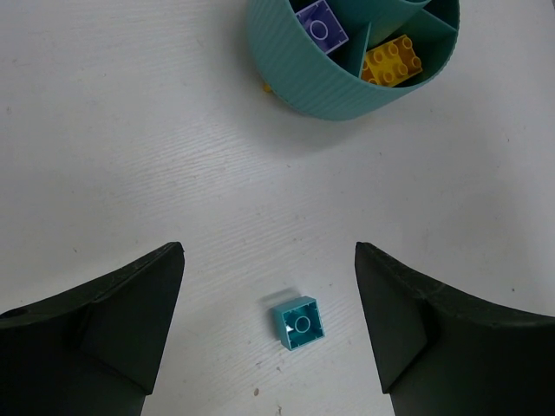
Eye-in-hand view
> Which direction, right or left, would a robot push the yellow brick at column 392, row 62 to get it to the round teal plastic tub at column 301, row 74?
Left
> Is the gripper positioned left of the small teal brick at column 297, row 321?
Yes
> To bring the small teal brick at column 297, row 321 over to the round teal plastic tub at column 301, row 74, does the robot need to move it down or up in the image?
Up
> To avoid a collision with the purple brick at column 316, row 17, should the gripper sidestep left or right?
Left
